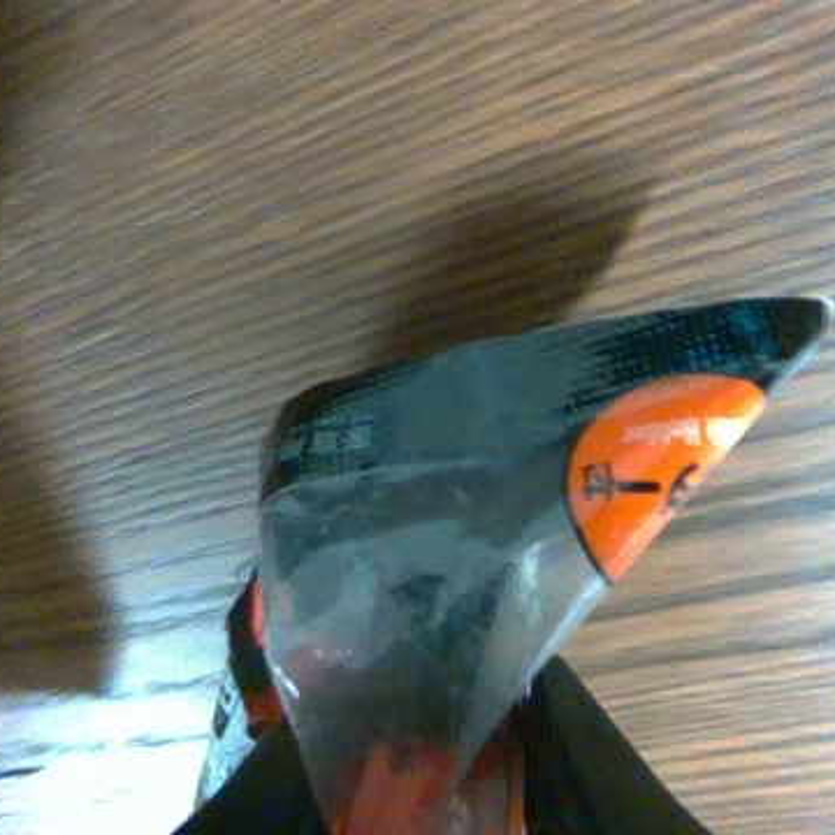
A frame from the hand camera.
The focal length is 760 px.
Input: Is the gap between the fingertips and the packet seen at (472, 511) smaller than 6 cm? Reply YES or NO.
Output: YES
